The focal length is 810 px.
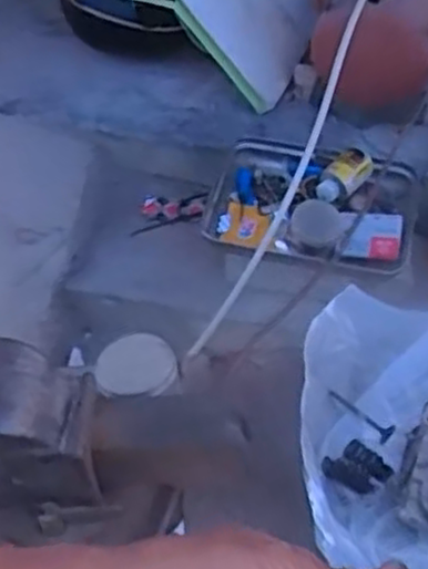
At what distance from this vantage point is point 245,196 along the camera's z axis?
1.451 m

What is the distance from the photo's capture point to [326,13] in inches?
56.42

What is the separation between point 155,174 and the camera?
1576 mm

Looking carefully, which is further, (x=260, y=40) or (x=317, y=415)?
(x=260, y=40)

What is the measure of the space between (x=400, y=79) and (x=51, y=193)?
67.3 centimetres

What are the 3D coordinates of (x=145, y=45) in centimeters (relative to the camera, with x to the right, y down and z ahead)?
(-13.6, -47.7, 159.8)

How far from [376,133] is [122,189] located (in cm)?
49.4

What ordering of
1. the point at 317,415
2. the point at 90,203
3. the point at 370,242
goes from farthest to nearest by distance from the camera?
the point at 90,203 > the point at 370,242 > the point at 317,415

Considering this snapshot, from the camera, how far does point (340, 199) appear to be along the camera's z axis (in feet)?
4.639

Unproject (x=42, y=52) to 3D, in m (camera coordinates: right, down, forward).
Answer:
(-0.355, -0.481, 1.656)

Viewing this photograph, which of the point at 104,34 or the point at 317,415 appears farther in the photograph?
the point at 104,34

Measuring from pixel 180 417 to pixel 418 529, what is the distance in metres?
0.228

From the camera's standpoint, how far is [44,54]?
5.422 feet

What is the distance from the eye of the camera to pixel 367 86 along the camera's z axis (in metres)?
1.474

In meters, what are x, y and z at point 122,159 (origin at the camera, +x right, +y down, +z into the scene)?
(-0.176, -0.241, 1.554)

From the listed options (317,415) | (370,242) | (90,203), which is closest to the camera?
(317,415)

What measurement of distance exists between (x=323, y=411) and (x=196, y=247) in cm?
73.6

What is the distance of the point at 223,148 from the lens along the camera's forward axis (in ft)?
5.042

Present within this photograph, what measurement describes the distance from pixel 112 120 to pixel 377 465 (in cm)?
93.8

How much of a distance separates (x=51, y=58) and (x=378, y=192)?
72.6 centimetres

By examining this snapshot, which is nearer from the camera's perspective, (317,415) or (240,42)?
(317,415)

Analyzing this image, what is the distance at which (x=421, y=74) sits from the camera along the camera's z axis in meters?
1.443

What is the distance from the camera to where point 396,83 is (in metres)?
1.463
